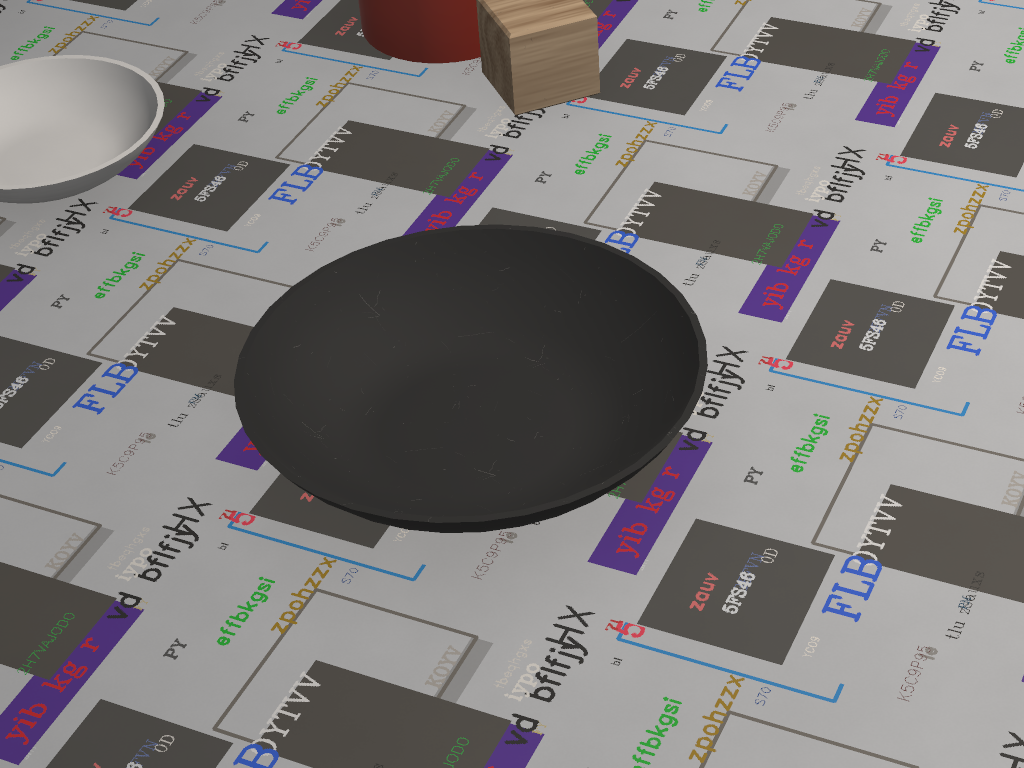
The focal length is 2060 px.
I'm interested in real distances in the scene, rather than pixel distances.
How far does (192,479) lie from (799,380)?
234 millimetres

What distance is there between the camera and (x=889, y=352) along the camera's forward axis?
2.639ft

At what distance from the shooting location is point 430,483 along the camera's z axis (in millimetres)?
756

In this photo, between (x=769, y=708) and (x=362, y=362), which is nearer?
(x=769, y=708)

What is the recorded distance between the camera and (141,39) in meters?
1.034

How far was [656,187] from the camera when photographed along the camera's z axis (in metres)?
0.903

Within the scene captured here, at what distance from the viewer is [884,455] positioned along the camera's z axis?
0.758 m

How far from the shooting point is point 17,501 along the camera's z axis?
0.769 m

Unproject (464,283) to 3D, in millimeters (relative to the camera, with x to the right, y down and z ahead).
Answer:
(-19, -40, 823)

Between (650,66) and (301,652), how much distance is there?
0.397 m

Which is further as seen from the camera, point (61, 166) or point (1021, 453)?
point (61, 166)

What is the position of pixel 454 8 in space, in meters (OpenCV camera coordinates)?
(-0.027, -0.178, 0.979)

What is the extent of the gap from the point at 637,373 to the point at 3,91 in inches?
14.43

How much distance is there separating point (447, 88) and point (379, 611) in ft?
1.131

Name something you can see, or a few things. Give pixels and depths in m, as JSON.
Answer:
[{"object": "block", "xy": [539, 51], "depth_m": 0.938}]

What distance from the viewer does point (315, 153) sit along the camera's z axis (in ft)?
3.090

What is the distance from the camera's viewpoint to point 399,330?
0.815 meters

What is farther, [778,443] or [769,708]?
[778,443]
